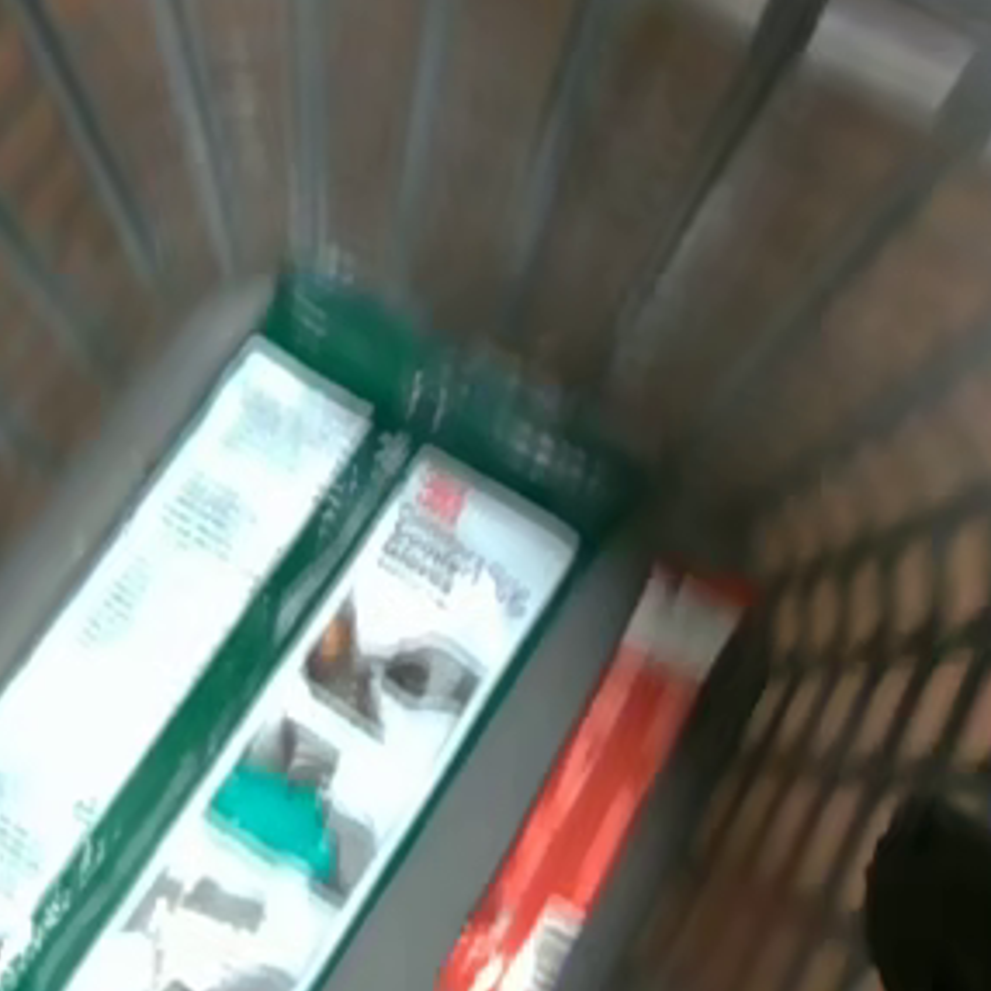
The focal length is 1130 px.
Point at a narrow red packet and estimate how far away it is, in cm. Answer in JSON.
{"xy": [511, 951], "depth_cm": 34.0}
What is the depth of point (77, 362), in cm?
32.7
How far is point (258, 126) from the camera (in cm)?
30.5
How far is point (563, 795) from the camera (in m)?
0.35
